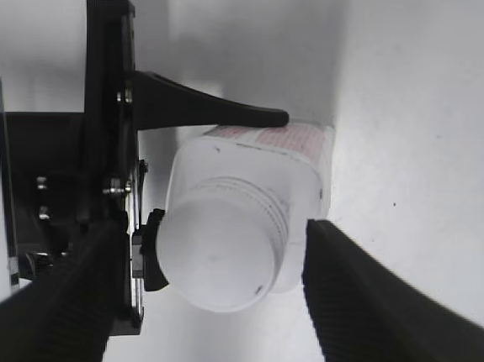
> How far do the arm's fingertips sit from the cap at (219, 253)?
I estimate 3 millimeters.
